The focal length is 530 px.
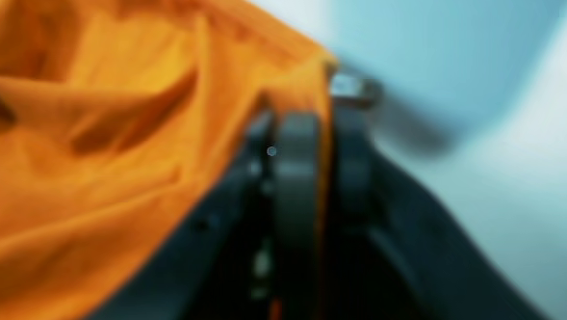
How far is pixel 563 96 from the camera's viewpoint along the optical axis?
0.562 ft

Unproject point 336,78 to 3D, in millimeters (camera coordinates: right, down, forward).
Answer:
(19, -29, 190)

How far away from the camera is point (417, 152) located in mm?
179

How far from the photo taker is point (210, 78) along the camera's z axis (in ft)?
0.618

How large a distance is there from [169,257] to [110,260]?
4.39 inches

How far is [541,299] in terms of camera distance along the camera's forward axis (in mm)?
158

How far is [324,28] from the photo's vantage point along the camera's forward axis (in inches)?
7.86

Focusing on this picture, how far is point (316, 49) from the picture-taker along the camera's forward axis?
0.628 ft

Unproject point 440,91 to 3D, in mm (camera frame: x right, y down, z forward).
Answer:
(55, -24, 182)

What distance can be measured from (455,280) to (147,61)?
16.1cm

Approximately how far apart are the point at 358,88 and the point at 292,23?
3.9 cm

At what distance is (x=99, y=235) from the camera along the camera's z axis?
17.8 cm

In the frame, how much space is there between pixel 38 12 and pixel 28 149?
0.058 m

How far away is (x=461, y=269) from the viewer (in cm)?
7.1

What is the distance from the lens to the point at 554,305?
6.16 inches

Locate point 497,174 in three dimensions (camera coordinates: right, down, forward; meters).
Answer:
(0.071, 0.005, 0.170)

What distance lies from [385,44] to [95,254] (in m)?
0.125

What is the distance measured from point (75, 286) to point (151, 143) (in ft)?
0.181
